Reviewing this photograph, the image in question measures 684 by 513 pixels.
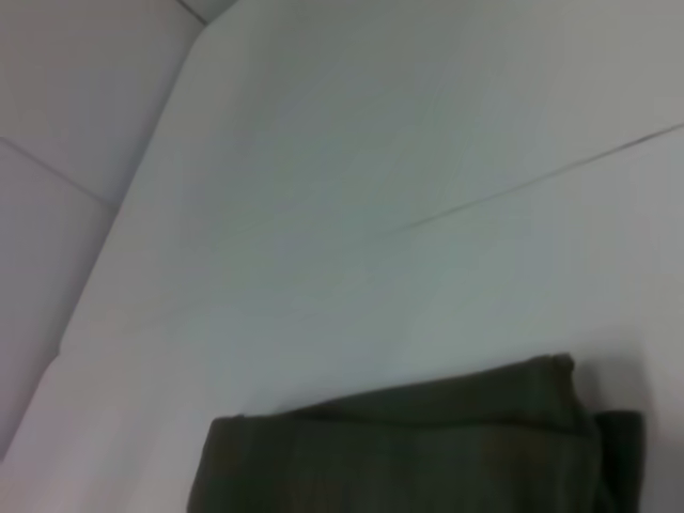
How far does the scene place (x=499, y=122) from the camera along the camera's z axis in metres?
0.41

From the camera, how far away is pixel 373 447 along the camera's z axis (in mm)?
295

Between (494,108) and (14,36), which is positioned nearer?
(494,108)

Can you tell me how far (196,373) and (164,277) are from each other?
17.9 centimetres

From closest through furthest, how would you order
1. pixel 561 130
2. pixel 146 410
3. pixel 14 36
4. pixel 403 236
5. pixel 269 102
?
pixel 561 130
pixel 403 236
pixel 146 410
pixel 269 102
pixel 14 36

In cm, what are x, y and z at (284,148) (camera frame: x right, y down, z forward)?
(-6.0, -10.5, 61.4)

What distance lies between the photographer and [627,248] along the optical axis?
0.964ft

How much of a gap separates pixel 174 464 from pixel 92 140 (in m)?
0.58

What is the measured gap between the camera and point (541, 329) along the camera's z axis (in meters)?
0.30

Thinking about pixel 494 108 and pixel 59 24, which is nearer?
pixel 494 108

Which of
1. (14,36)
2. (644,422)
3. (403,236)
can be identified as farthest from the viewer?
(14,36)

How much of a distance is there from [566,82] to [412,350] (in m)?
0.18

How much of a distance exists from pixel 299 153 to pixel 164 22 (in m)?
0.57

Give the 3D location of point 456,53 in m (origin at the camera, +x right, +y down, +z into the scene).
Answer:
(0.080, -0.152, 0.482)

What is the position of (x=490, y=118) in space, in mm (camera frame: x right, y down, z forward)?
(90, -90, 414)

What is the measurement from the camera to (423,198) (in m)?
0.42

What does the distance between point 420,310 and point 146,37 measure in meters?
0.81

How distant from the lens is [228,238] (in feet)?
1.97

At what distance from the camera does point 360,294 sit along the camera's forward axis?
16.32 inches

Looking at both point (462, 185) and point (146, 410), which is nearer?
point (462, 185)

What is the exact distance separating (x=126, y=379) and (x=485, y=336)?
39.7 centimetres

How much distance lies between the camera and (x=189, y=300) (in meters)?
0.59

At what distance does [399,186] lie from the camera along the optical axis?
446 millimetres
